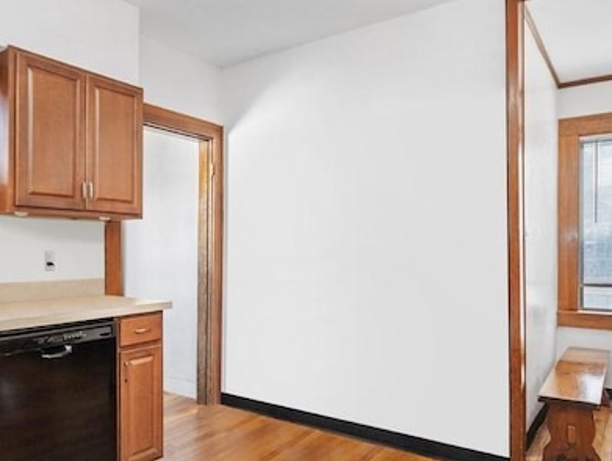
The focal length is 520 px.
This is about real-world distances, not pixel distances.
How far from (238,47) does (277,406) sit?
2.64 meters

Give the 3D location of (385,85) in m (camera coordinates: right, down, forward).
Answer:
(0.50, -0.93, 3.36)

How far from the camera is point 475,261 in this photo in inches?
119

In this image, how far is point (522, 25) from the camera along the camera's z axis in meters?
2.96

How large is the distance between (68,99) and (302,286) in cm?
194

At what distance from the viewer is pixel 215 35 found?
11.6 ft

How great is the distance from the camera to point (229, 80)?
162 inches

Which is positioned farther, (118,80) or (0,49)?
(118,80)

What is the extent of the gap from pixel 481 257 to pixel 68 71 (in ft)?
8.10

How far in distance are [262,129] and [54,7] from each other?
166 centimetres

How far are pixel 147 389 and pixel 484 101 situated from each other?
8.03ft

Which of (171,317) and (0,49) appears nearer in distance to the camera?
(0,49)

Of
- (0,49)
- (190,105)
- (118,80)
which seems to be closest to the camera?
(0,49)

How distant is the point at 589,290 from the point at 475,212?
7.11ft

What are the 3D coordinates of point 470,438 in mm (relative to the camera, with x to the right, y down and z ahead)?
(928, 1181, 2992)

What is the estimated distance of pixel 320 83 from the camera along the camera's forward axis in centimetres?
364

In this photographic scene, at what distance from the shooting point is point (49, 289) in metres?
2.76

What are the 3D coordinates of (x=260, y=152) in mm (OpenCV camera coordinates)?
(-353, -589, 3917)

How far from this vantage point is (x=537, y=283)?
11.5 feet

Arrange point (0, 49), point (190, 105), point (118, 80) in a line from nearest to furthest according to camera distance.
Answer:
point (0, 49) < point (118, 80) < point (190, 105)

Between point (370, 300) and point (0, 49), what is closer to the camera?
point (0, 49)

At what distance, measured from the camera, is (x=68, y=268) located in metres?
2.87

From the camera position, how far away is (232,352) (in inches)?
158
